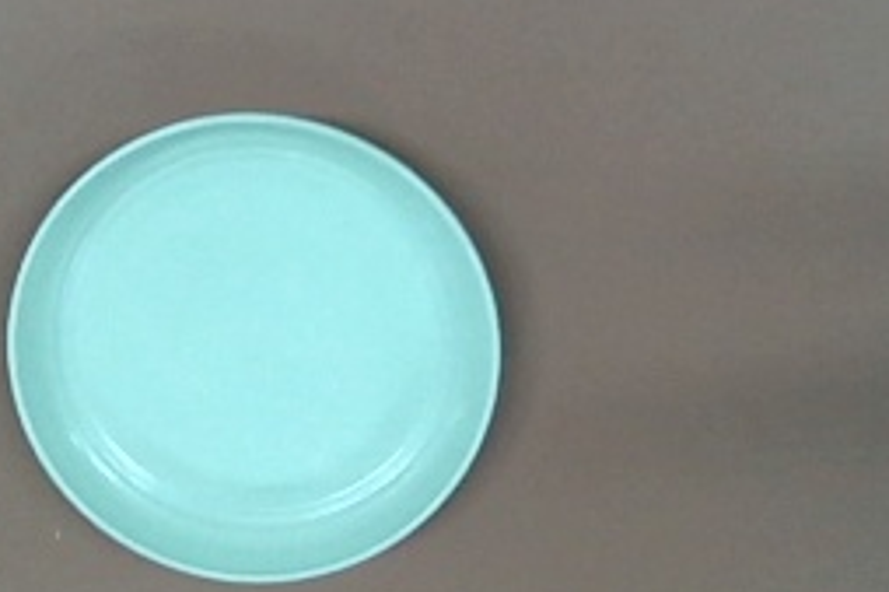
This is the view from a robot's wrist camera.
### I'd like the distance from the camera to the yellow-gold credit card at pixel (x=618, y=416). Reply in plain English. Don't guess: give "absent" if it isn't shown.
absent

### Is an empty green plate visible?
Yes.

